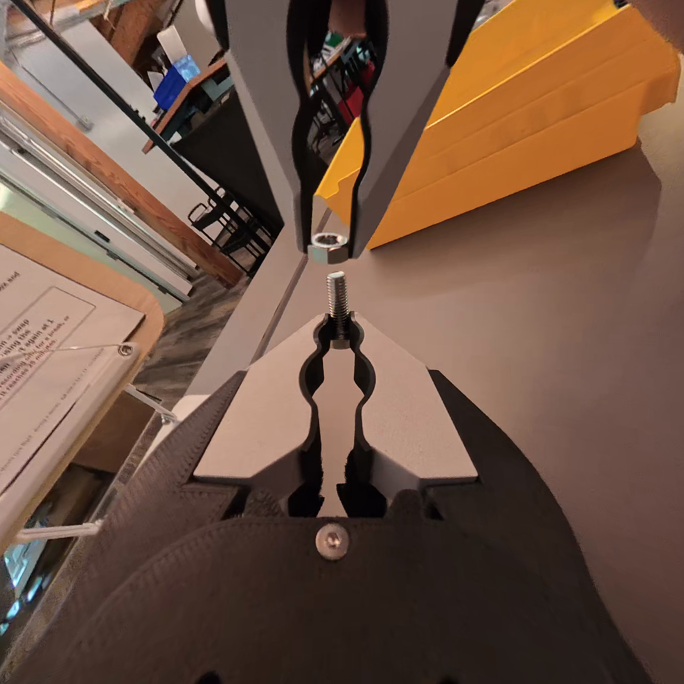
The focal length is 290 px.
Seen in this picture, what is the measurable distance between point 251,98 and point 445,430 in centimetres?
11.6

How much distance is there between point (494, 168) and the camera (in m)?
0.27

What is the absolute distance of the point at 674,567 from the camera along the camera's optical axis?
4.53 inches

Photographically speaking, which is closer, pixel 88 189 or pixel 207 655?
pixel 207 655

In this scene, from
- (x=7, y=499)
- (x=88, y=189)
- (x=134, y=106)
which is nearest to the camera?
(x=7, y=499)

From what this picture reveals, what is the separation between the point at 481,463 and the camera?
0.07m

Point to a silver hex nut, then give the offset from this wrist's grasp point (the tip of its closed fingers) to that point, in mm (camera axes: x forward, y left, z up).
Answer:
(328, 248), offset (-39, 5, 23)

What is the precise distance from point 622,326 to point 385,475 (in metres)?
0.19

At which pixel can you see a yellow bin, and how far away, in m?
(518, 122), 0.238 m

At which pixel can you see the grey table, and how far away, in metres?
(537, 333), 0.201 metres

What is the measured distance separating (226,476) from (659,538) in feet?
0.58

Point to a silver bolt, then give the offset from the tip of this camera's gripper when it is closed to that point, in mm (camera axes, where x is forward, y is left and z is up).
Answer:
[336, 296], offset (-23, 2, 6)

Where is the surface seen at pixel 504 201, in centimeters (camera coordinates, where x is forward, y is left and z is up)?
(29.8, -16.8, 14.6)

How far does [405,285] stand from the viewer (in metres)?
0.31

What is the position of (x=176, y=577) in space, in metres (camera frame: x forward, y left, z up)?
(0.046, 0.027, -0.038)

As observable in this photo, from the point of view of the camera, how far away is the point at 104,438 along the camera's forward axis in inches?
83.41

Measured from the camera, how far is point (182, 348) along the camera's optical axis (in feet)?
9.63

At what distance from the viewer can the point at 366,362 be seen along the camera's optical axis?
100mm

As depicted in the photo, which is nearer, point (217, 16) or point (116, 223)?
point (217, 16)

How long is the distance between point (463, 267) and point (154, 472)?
0.28 m

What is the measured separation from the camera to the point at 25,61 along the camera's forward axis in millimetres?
3394
